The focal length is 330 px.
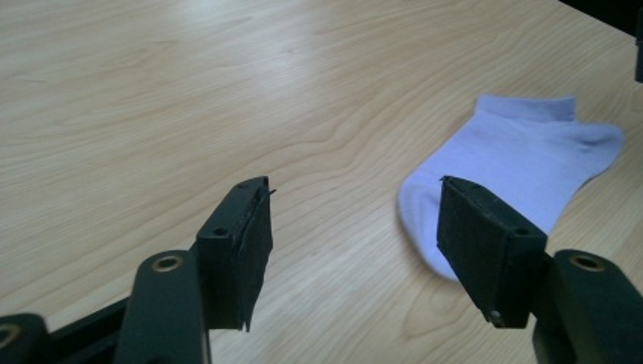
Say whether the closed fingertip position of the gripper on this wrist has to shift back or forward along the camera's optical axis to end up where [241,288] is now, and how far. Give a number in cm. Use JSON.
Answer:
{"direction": "back", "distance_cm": 3.9}

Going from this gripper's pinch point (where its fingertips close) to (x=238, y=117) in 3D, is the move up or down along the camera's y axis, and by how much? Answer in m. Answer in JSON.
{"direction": "up", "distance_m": 0.053}

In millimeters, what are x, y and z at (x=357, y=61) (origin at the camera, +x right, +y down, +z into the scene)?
(30, -101, 275)

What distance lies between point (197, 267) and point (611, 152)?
28.3 centimetres

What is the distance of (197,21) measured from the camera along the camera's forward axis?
29.2 cm

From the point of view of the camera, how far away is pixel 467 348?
155 mm

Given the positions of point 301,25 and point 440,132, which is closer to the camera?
point 440,132

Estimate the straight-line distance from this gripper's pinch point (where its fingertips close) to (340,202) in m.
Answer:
0.083

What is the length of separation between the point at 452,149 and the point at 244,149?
0.459 feet

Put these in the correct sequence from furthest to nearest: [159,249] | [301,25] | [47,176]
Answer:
1. [301,25]
2. [47,176]
3. [159,249]

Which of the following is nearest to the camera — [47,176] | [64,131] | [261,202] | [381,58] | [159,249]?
[261,202]

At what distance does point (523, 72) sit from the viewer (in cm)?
28.4

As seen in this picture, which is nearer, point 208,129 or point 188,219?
point 188,219

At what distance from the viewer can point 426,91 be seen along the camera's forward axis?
0.259 meters

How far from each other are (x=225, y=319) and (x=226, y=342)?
0.089 m

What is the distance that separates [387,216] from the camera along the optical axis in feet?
0.632

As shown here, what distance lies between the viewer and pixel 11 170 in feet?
0.633

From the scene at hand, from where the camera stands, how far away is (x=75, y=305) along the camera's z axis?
0.505 feet

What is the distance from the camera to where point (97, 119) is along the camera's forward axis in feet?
0.723

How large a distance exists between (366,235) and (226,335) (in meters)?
0.087

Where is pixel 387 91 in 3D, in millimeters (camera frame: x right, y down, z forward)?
(51, -71, 256)

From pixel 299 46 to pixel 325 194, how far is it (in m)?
0.152

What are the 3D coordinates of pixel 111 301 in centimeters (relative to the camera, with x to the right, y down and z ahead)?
(-10.1, 5.7, 15.6)

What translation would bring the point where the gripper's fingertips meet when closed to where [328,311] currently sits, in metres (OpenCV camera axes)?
(-0.006, 0.056, 0.047)

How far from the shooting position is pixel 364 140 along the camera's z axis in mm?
226

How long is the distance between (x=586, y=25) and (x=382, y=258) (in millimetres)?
353
